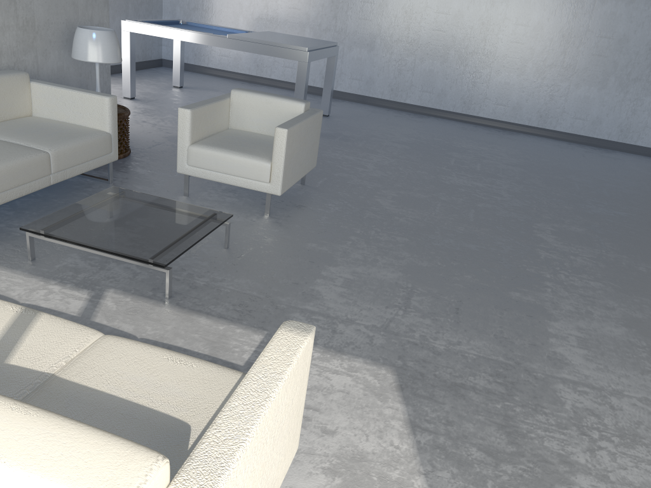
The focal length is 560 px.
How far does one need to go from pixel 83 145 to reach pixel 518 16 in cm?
574

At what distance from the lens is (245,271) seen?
2.98m

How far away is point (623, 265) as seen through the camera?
3.74 meters

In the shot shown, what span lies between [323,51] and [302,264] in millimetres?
3614

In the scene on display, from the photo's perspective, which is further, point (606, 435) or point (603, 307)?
point (603, 307)

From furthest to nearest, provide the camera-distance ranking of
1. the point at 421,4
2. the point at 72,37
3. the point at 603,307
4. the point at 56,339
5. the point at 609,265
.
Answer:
the point at 421,4, the point at 72,37, the point at 609,265, the point at 603,307, the point at 56,339

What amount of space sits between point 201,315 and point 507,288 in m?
1.72

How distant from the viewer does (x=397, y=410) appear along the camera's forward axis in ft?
7.00

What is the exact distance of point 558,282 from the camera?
11.1 ft

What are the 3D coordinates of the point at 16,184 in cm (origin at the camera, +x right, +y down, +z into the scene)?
(-165, -32, 301)

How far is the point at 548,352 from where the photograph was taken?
8.68 feet

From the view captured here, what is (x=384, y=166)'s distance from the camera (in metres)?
5.16

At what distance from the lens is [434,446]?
1.98 m

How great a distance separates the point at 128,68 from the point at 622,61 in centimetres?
585

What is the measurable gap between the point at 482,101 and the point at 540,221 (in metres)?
3.65

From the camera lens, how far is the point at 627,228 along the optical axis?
4467 mm

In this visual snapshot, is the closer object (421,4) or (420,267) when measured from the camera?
(420,267)

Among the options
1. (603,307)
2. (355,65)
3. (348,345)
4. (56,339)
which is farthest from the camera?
(355,65)

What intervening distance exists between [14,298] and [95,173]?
5.71 feet

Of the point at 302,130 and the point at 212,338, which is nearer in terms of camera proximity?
the point at 212,338

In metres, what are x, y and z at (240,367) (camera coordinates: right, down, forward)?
(-0.34, 0.49, 2.24)

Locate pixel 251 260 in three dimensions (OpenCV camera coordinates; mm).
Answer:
(-407, 93, 3097)

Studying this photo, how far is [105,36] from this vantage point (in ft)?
13.1
